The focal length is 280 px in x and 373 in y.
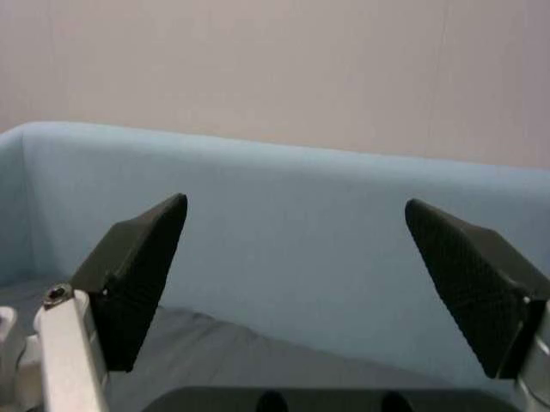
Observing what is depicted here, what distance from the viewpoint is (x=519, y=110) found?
61.1 centimetres

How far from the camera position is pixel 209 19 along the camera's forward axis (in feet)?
2.440

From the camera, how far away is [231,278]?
768 millimetres

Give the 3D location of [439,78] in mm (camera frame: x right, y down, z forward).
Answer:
(387, -224, 640)

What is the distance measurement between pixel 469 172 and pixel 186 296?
76.1 centimetres

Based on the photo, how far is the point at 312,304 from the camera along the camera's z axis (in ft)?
2.379

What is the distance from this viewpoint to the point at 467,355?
2.135 ft

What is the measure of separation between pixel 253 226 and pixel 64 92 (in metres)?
0.735

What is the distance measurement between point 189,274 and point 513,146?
84.2 cm

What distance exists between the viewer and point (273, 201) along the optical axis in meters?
0.705

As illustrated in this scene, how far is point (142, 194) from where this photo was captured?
0.794 metres

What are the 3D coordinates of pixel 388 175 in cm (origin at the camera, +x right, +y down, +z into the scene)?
(26.8, -5.6, 64.1)

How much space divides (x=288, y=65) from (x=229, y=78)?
0.167m

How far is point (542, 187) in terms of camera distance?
583 millimetres

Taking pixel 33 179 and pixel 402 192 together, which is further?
pixel 33 179

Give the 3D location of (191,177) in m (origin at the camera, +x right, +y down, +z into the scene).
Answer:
(-0.219, -0.062, 0.752)

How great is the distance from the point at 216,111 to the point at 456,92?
1.977ft

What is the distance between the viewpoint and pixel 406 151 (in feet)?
2.260

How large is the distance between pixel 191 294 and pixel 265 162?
1.203 ft
